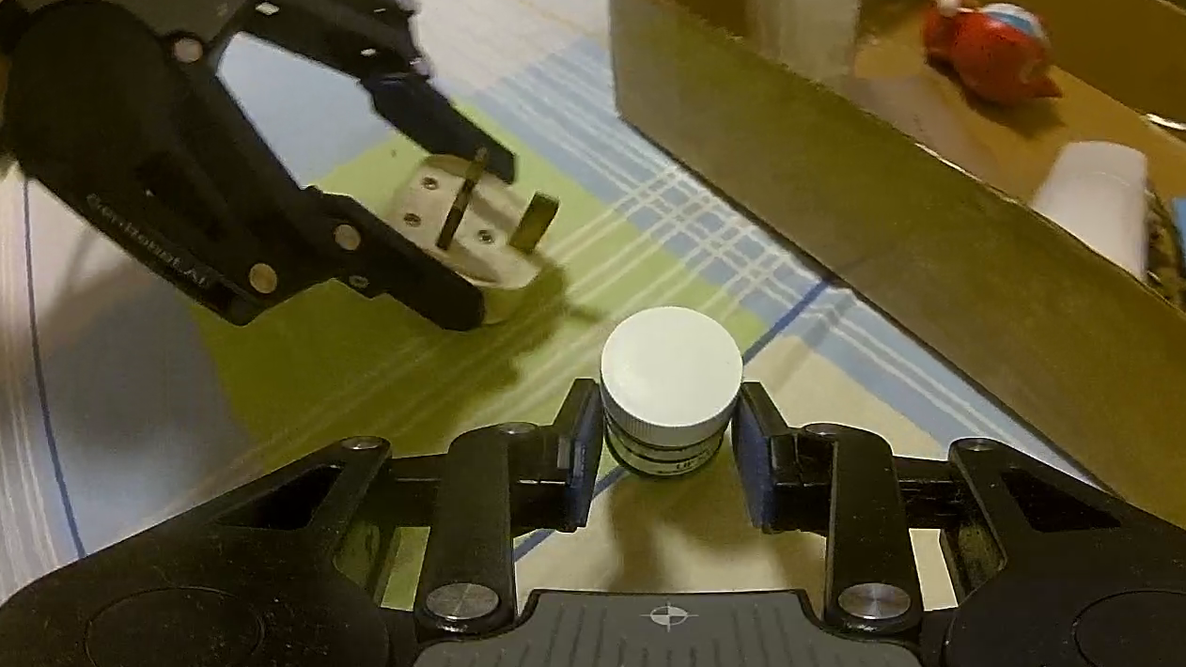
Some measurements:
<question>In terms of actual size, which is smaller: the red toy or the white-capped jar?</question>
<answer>the white-capped jar</answer>
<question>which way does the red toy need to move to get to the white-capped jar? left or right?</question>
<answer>left</answer>
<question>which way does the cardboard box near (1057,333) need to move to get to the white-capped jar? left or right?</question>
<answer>left</answer>
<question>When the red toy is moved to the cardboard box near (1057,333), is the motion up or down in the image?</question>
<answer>down</answer>
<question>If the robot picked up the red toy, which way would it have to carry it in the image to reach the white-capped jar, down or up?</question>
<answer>down</answer>
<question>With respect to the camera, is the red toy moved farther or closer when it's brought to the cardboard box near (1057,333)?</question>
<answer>closer</answer>
